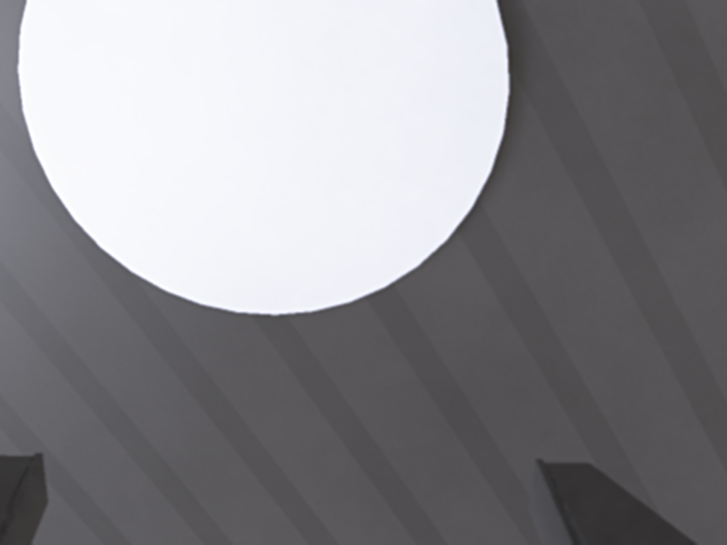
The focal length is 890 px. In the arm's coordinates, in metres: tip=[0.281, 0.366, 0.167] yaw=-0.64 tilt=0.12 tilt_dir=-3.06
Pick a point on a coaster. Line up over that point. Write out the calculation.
Coaster: pixel (265, 137)
Spot straight below the gripper: (329, 184)
Gap right in the picture ≈ -0.014 m
Gap up in the picture ≈ 0.011 m
Picture right, in the arm's axes = (cos(yaw), sin(yaw)) = (cos(-0.64), sin(-0.64)) = (0.802, -0.597)
Picture up, in the arm's axes = (-sin(yaw), cos(yaw)) = (0.597, 0.802)
Move = gap right * picture right + gap up * picture up = -0.014 * (0.802, -0.597) + 0.011 * (0.597, 0.802) = (-0.005, 0.017) m
Target = tip + move = (0.281, 0.366) + (-0.005, 0.017) = (0.276, 0.383) m
Distance to move = sqrt((-0.005)^2 + 0.017^2) = 0.018 m
Lined up to begin with (within 0.02 m)? 0.018 < 0.02, so yes
